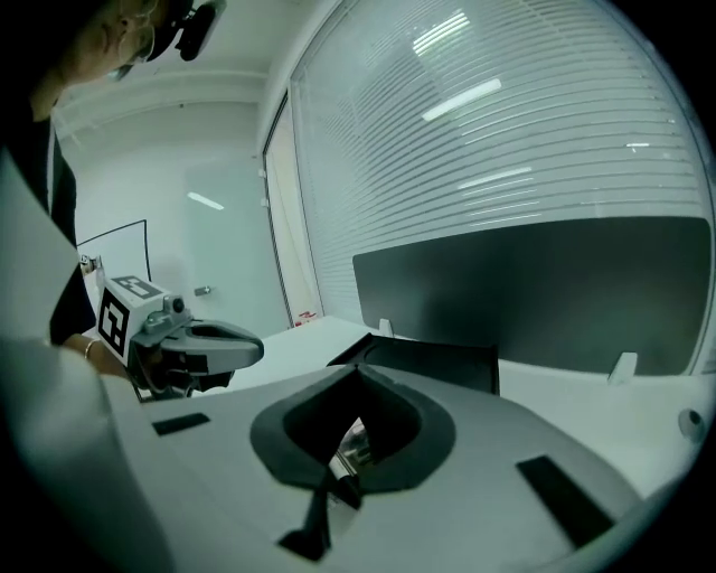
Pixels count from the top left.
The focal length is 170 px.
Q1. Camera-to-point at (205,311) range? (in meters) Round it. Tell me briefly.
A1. Close to 1.3m.

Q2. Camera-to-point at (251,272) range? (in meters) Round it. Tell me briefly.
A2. Close to 1.5m.

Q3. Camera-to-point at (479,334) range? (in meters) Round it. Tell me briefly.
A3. Close to 0.3m.

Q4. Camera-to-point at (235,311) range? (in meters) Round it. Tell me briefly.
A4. Close to 1.5m.

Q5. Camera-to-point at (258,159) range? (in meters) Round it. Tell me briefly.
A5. Close to 1.4m.

